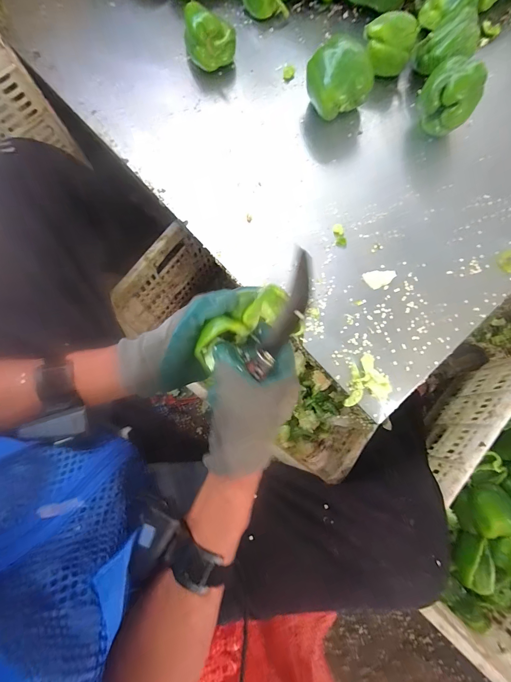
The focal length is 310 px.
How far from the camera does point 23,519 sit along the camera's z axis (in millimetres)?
255

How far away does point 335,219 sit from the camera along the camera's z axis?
0.506 meters

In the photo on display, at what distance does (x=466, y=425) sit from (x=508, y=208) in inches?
15.37

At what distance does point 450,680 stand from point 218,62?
132.6 cm

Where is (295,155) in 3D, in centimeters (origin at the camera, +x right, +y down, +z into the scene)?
(6.9, -32.3, 54.1)

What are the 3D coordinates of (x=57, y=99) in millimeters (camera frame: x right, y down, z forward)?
(-369, -450, 577)

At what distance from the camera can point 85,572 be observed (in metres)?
0.254

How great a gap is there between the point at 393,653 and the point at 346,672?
0.109 m

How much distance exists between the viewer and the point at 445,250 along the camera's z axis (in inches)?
19.17

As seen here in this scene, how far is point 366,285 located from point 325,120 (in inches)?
12.46

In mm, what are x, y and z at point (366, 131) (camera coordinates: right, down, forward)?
(198, -372, 550)

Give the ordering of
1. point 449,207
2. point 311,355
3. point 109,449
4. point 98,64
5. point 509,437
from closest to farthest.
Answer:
point 109,449
point 311,355
point 449,207
point 98,64
point 509,437

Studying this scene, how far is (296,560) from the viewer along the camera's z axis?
0.380m

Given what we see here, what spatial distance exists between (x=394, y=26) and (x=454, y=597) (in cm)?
105.0

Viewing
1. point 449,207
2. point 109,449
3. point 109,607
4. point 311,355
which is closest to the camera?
point 109,607

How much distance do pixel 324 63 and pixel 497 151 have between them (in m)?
0.333

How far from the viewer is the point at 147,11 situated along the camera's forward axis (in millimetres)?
631

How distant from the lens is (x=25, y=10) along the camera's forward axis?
24.74 inches

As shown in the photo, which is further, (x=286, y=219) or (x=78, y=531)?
(x=286, y=219)

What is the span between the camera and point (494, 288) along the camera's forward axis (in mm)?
468

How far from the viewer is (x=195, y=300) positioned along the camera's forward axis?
1.082ft

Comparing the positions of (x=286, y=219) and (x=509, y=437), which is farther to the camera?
(x=509, y=437)
